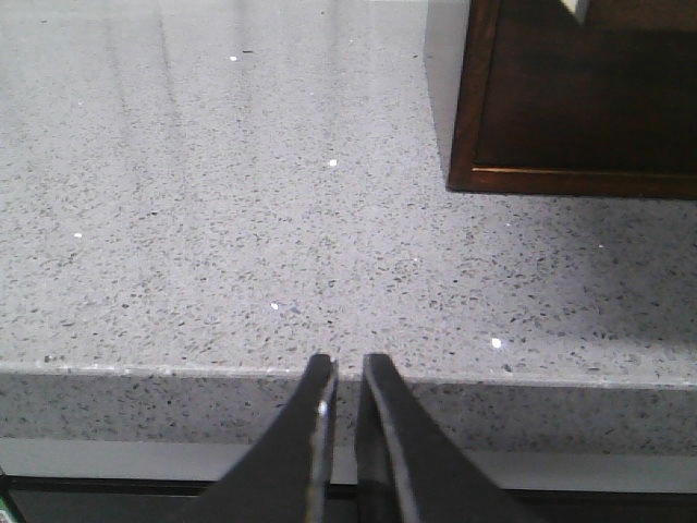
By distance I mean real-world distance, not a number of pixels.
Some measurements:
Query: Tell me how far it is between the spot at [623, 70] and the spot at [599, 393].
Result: 15.0 cm.
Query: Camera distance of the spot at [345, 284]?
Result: 22.6 cm.
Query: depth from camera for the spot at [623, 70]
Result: 24.7 cm.
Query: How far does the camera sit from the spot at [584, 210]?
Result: 27.2 cm.
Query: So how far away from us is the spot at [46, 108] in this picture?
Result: 39.6 cm.
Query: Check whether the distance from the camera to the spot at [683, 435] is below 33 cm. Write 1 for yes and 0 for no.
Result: 1
